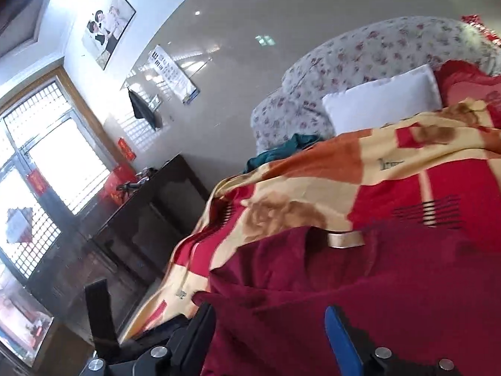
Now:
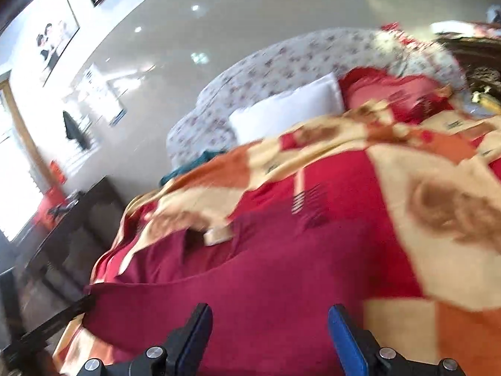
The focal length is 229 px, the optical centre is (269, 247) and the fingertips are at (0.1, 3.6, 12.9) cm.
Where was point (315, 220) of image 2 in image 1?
[464, 246]
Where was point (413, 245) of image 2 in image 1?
out of view
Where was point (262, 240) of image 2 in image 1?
[407, 258]
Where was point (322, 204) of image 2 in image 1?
[458, 221]
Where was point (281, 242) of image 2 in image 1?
[433, 267]
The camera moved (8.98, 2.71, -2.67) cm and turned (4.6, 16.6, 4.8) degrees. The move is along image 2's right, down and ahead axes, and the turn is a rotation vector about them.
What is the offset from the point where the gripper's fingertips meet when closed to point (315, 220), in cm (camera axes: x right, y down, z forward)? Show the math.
Match in image 1: (464, 246)
Lens distortion: too large to triangulate
Depth ~ 23.8 cm
Right of the camera = (x - centre x) * depth / focal length = (315 - 269) * 23.8 / 229 = 4.8 cm
Down from the camera = (y - centre y) * depth / focal length = (220 - 247) * 23.8 / 229 = -2.8 cm
Offset = (right, down, depth) - fingertips = (4.8, -2.8, 23.8) - (0.1, 3.6, 12.9) = (4.7, -6.4, 10.9) cm
Is that point where the fingertips would close? no
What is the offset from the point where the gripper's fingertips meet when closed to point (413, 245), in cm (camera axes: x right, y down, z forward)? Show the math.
Match in image 1: out of view, so can't triangulate
Depth ~ 20.9 cm
Right of the camera ~ 15.2 cm
Down from the camera ~ -0.2 cm
Offset = (right, down, depth) - fingertips = (15.2, -0.2, 20.9) - (0.1, 3.6, 12.9) = (15.1, -3.8, 8.0) cm
Is that point where the fingertips would close? no
